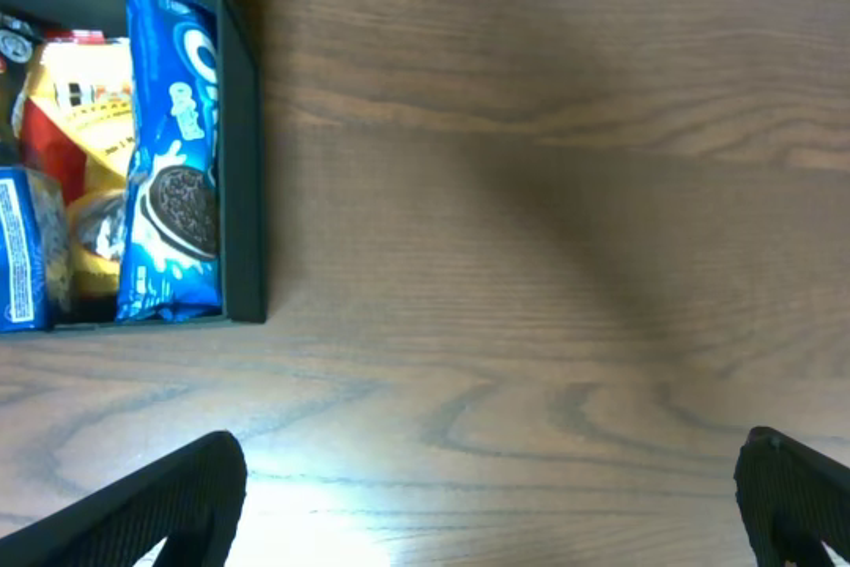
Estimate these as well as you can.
The lateral and vertical move bringing the gripper in line with the cookie packet @ (173, 174) is one hundred fifty-one millimetres to the left and seventeen millimetres up.
To be level with the cookie packet @ (173, 174), the gripper must still advance one hundred sixty-nine millimetres.
